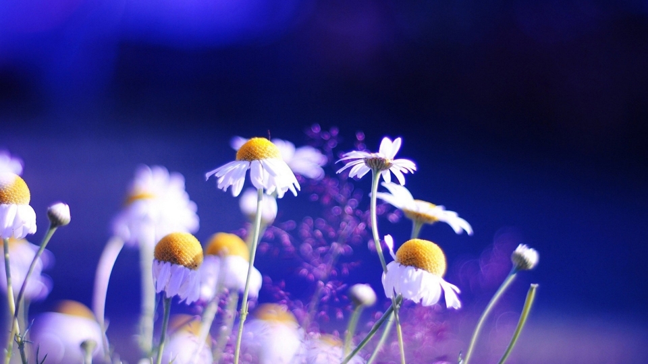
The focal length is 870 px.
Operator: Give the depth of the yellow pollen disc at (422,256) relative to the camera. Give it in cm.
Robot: 15.3 centimetres.
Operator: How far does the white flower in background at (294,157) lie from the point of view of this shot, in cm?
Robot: 18.6 centimetres.
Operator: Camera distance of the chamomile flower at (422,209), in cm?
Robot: 17.0 centimetres.
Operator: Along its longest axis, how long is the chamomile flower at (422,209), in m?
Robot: 0.020 metres.
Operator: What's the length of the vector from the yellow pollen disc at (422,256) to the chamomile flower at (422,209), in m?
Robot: 0.019 metres.
